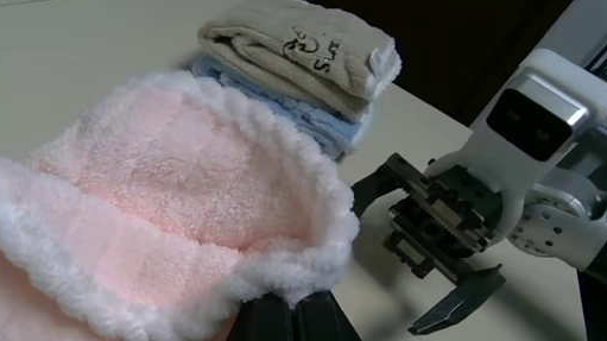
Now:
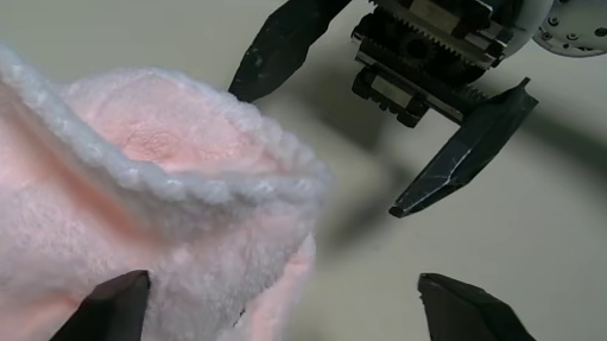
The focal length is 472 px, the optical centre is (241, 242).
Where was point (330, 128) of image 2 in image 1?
[361, 266]
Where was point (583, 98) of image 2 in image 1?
[541, 282]
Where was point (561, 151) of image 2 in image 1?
[522, 318]
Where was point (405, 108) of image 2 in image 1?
[418, 265]
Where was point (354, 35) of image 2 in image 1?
[391, 210]
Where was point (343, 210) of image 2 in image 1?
[367, 326]
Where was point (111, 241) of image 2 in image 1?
hidden
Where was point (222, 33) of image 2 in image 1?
hidden
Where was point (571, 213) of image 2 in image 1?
out of view
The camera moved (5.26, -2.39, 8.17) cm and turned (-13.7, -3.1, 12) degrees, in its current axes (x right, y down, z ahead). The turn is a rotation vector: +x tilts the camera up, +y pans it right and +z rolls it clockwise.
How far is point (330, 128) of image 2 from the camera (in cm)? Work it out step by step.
Match in image 1: (361, 266)
Lens distortion: small
Without the rotation = (361, 266) rotated by (13.7, 3.1, -12) degrees = (382, 123)
Shift in x = 382 - 330 = 52 px
Pixels from centre = 382 - 241 = 141 px
Depth = (focal length * move right - pixels from centre * move ahead) / shift = (472 * 5.26 - 141 * 8.17) / 52 = (2482.72 - 1151.97) / 52 = 1330.75 / 52 = 25.6 cm
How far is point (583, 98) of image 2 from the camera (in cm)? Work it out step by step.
Match in image 1: (541, 282)
Lens distortion: small
Without the rotation = (541, 282) rotated by (13.7, 3.1, -12) degrees = (576, 98)
Shift in x = 576 - 583 = -7 px, too small to triangulate
Estimated depth ~ 33.9 cm
